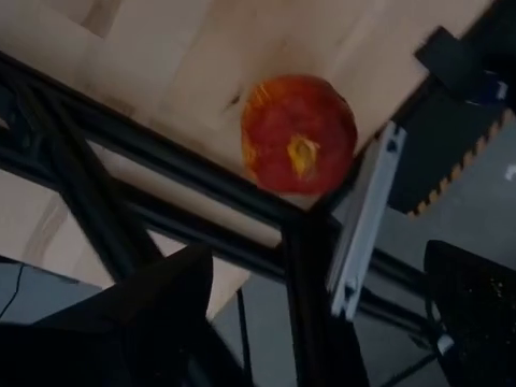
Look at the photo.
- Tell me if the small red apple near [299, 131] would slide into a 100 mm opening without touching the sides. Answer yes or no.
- Yes
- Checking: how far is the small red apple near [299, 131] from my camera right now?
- 0.195 m
